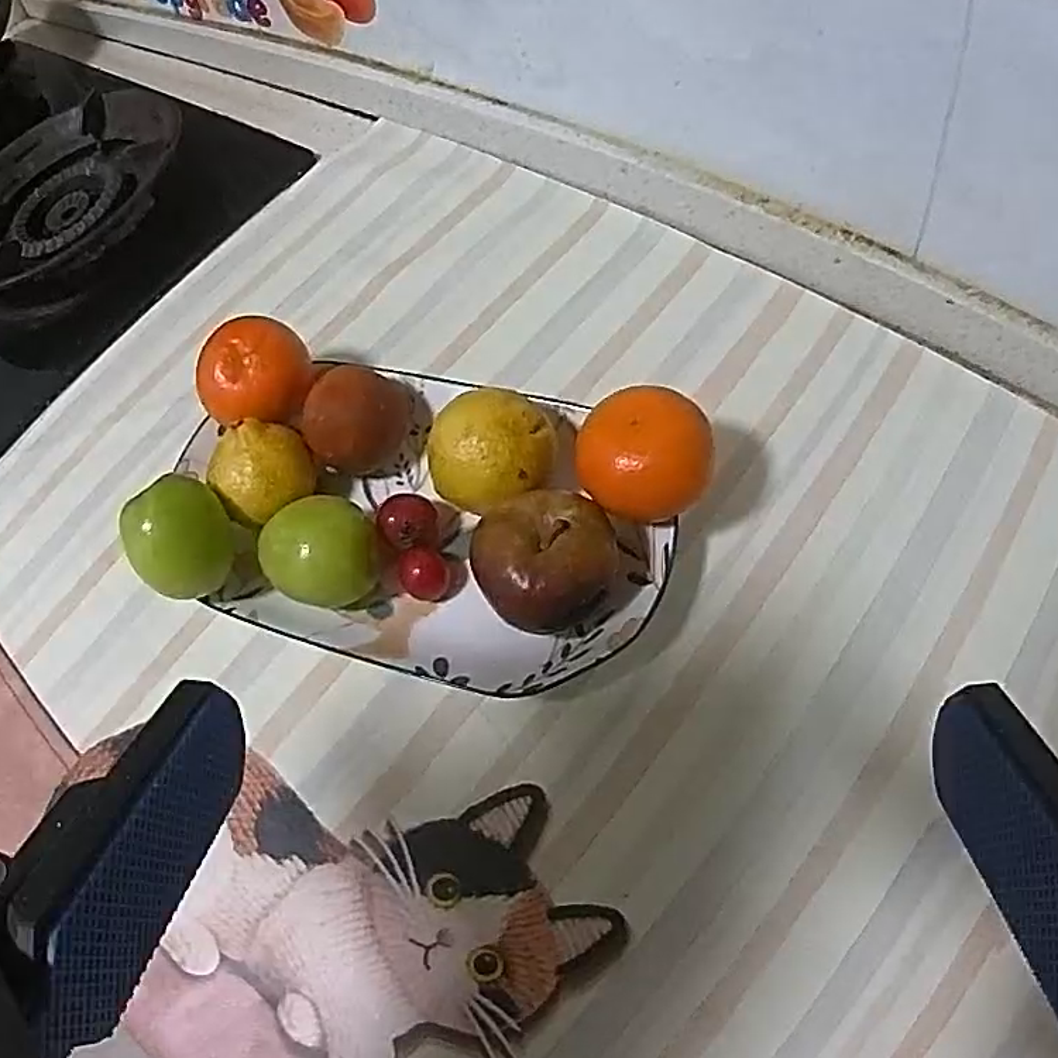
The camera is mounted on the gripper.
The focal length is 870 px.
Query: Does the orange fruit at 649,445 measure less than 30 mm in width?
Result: No
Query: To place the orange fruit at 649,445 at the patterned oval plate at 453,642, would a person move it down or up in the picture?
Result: down
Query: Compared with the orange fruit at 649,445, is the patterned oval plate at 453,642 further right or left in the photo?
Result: left
